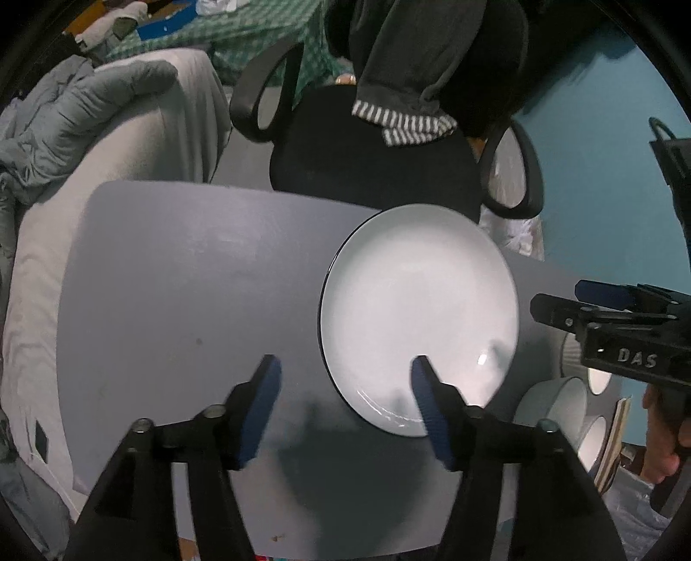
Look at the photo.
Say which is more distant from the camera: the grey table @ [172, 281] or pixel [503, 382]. pixel [503, 382]
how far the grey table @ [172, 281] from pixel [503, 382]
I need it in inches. 13.5 in
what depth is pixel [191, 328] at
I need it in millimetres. 190 mm
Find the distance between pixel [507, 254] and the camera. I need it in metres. 0.264 m
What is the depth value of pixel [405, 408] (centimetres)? 18.9 cm
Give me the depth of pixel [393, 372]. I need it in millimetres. 202 mm
